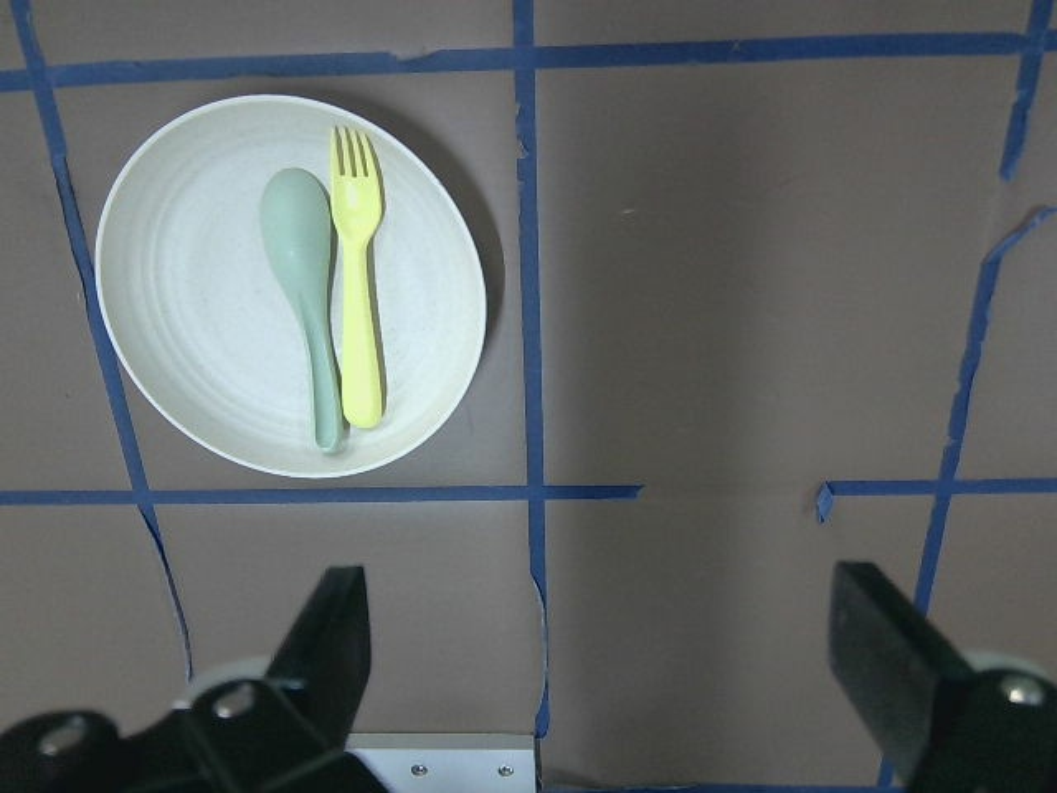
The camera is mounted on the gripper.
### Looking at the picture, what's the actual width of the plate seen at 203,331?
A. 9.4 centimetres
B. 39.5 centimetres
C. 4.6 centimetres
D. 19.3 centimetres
D

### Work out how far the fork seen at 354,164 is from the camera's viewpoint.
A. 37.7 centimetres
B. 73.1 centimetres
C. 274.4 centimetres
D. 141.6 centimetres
A

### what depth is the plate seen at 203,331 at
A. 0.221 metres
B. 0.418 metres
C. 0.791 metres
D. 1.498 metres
B

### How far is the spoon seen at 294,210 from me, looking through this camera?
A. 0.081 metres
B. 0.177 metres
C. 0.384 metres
C

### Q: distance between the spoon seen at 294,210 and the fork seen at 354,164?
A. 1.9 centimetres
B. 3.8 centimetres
B

